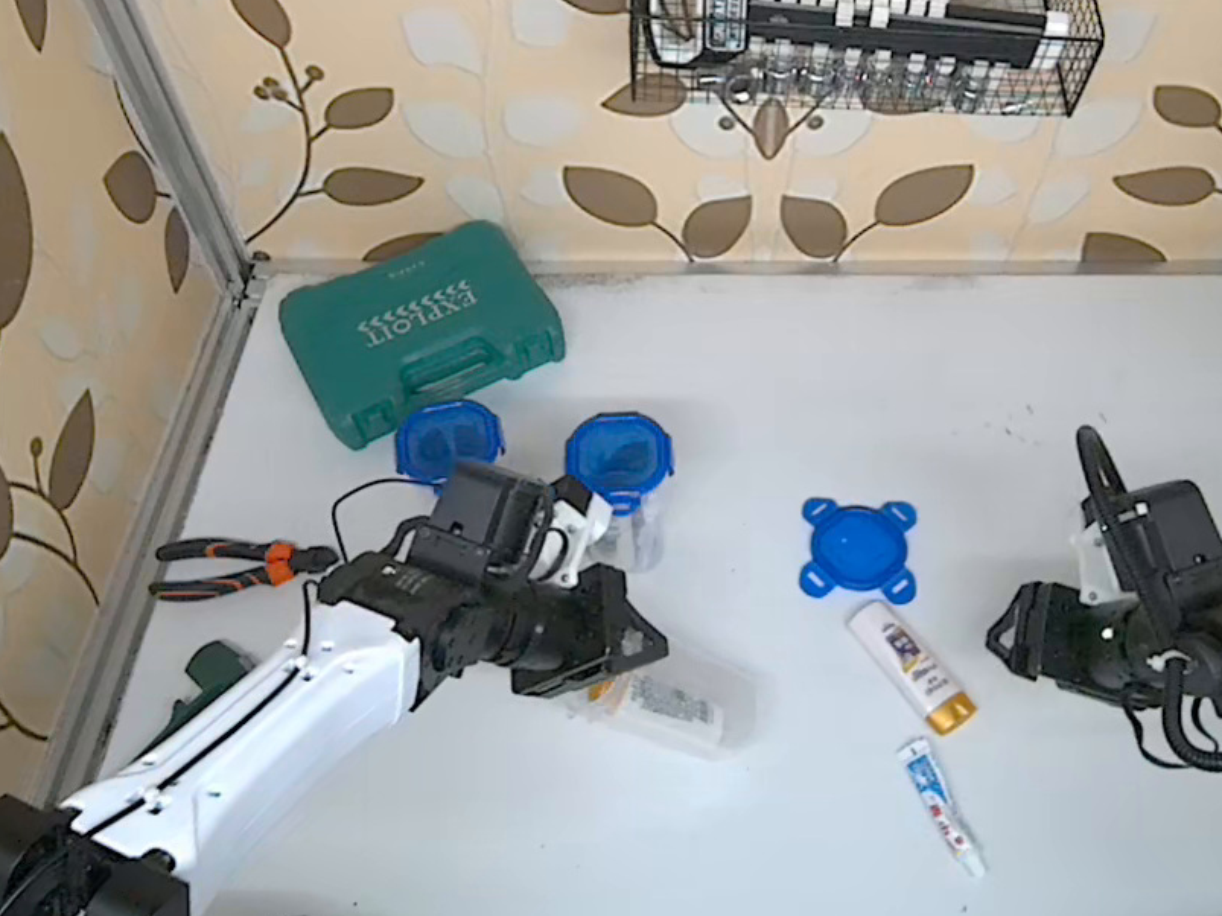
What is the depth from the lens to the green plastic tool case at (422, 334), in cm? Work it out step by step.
Edges: (306, 380), (537, 288)
Actual size ~ 24.8 cm
Apparent size = sqrt((537 - 306)**2 + (380 - 288)**2) = 249 px
Focal length ~ 1120 px
Distance = focal length * actual size / apparent size = 1120 * 24.8 / 249 = 111.6 cm
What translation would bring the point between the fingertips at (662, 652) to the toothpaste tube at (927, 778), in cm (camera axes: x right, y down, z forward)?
20.5, 11.0, 4.8
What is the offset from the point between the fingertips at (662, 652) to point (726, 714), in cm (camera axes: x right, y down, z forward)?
4.9, 6.7, 6.9
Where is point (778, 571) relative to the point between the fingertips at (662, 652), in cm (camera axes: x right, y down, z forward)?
9.7, -3.1, 16.6
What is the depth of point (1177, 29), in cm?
104.3
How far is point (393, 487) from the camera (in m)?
0.789
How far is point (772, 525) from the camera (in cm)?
102.8
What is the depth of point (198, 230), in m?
1.220
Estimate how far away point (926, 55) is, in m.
0.881
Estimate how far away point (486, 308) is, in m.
1.146
